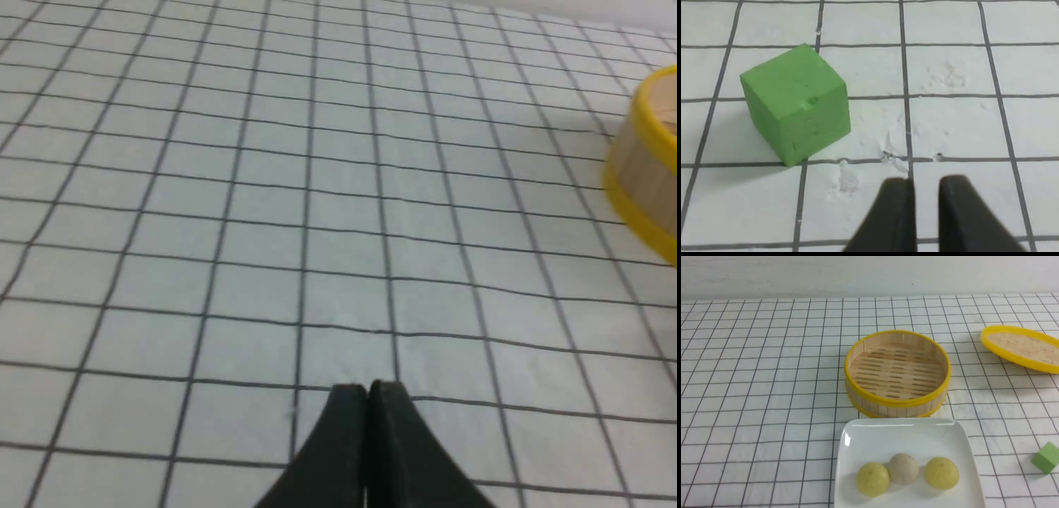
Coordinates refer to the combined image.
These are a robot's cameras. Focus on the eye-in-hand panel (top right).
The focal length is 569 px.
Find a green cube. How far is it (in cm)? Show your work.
Location: (796, 110)
Edge pixels: (772, 58), (826, 147)
Size in the image = √((826 - 772)² + (147 - 58)²) = 104 px
True size ≈ 4.8 cm
Distance = focal length × true size / size in the image = 569 × 4.8 / 104 = 26.3 cm
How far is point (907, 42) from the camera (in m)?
0.325
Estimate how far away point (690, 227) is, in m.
0.239
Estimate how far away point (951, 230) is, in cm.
9.5
